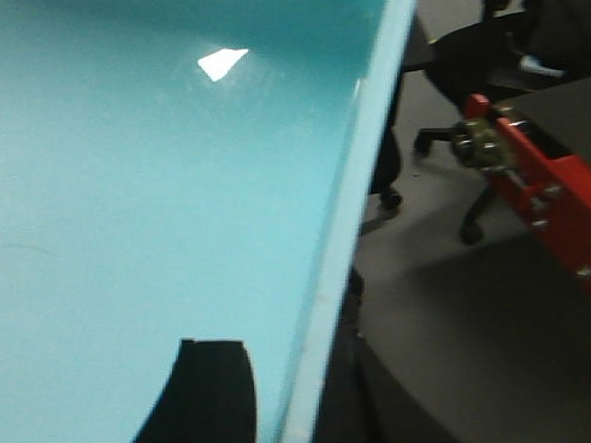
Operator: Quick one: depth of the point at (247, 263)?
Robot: 20.8cm
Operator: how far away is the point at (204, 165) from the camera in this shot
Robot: 22.5cm
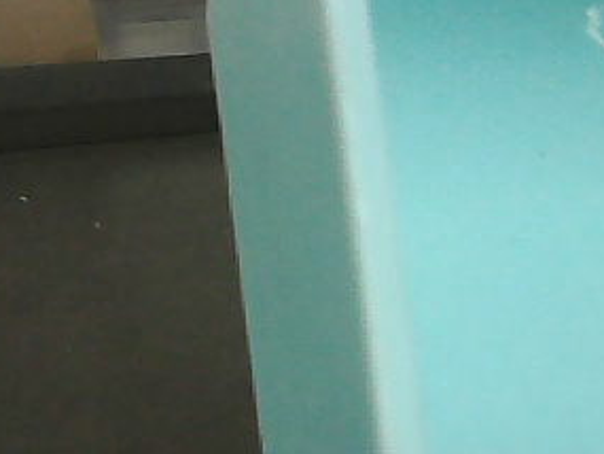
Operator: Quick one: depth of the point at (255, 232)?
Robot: 18.6cm
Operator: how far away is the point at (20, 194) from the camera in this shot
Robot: 85.6cm
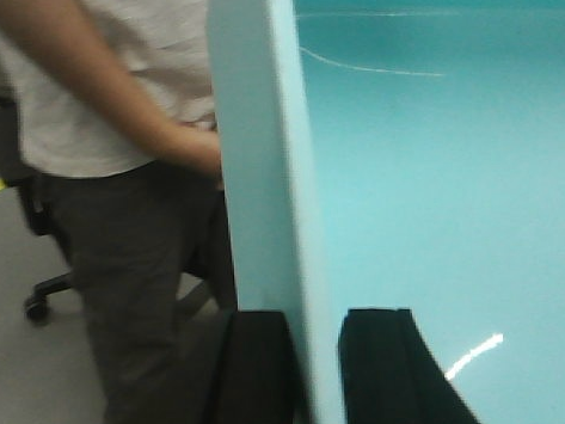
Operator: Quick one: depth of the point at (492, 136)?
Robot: 22.3cm
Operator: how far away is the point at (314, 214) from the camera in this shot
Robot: 10.8cm
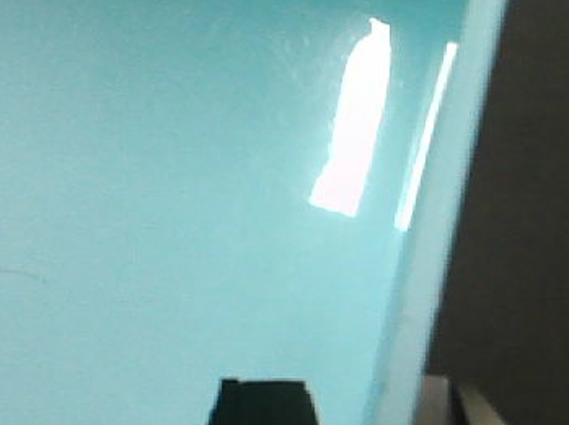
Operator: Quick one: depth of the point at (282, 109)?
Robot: 21.0cm
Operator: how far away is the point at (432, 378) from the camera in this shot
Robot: 11.3cm
